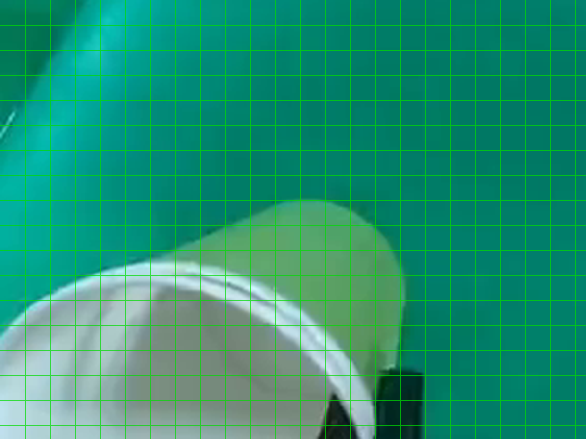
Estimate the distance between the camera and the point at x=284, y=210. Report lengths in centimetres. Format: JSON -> {"answer_cm": 22.2}
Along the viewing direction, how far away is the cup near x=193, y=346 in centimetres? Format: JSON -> {"answer_cm": 19.5}
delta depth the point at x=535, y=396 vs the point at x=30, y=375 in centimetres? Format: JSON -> {"answer_cm": 9.0}
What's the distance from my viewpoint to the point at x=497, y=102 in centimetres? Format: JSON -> {"answer_cm": 22.5}
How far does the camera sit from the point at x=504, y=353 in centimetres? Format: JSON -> {"answer_cm": 24.0}
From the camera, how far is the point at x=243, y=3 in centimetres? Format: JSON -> {"answer_cm": 22.9}
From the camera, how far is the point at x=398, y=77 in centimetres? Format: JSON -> {"answer_cm": 22.8}
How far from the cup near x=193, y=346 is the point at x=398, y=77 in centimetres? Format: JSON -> {"answer_cm": 9.3}
